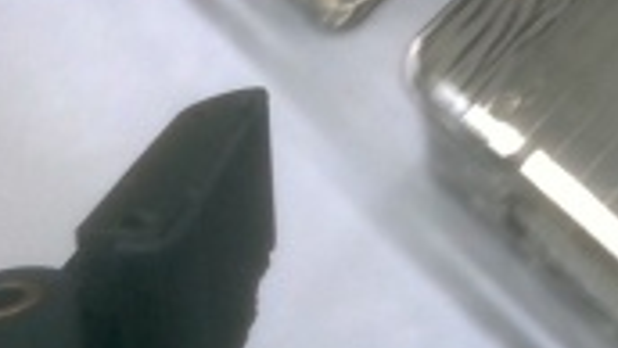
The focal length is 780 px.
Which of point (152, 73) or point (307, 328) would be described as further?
point (152, 73)

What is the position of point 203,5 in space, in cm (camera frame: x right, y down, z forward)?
(-3.4, -5.6, 26.0)

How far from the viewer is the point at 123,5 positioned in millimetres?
265

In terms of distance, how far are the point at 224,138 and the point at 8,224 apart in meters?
0.184

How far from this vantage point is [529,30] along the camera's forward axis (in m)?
0.221

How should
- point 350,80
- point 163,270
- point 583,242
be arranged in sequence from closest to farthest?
1. point 163,270
2. point 583,242
3. point 350,80

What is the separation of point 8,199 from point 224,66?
7.6 cm

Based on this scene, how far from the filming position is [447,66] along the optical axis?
7.30 inches

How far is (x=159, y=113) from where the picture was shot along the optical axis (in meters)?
0.254

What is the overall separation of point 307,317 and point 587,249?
0.099 meters

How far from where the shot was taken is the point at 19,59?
266 mm

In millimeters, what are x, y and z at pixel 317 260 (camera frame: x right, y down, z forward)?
(3, 25, 234)

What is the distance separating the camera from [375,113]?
0.242 m

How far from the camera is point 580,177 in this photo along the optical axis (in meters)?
0.225

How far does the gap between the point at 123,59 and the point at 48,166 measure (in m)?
0.040

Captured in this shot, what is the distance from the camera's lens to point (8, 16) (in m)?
0.271

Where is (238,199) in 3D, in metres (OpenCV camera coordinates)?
(-0.007, 0.003, 0.088)

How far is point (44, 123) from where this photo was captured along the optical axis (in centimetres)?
25.9

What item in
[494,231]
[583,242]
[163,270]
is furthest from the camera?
[494,231]

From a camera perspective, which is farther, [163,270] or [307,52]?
[307,52]

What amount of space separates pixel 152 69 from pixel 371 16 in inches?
2.84

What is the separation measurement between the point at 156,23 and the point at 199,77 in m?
0.025
